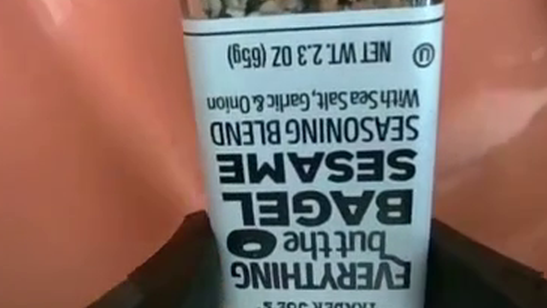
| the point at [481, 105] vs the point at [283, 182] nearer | The point at [283, 182]. |
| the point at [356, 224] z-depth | 8.7cm. |
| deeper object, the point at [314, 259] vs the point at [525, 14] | The point at [525, 14]. |
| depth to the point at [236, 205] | 8.8cm. |
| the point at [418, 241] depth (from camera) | 8.7cm. |
